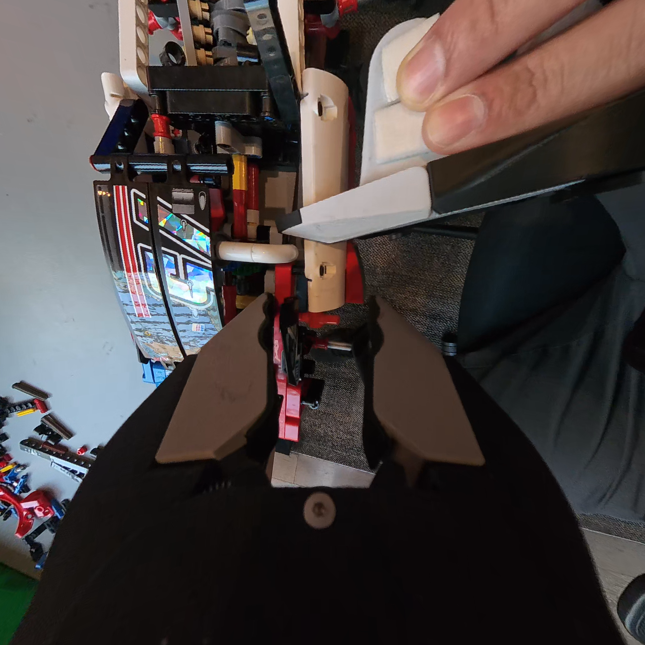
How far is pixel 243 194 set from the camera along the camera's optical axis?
12.7 centimetres

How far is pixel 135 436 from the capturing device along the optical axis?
0.219ft

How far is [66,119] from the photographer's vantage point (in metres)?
0.17

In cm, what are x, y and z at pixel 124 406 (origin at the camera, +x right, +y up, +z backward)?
(-17.6, -7.4, -24.1)

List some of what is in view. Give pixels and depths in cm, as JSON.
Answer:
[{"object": "model", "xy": [288, 370], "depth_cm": 14.4}, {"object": "white table", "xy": [52, 209], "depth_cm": 19.2}]

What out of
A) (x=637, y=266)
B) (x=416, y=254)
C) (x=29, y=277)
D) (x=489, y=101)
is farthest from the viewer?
(x=416, y=254)

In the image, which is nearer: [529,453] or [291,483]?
[529,453]

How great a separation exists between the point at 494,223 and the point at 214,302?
0.35m

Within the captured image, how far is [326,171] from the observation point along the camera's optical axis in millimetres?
115

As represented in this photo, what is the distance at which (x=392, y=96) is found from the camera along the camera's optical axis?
0.09 meters

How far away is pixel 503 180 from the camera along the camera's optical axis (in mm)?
73

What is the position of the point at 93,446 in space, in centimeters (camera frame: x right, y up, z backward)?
(-22.3, -12.1, -26.4)

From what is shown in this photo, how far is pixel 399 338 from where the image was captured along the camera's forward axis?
0.10 meters

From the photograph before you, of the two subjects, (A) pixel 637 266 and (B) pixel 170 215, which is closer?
(B) pixel 170 215

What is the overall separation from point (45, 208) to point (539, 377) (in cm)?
47.1

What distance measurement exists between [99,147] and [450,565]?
0.572ft

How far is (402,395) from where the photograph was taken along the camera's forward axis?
7.8 cm

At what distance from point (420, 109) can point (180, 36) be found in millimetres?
121
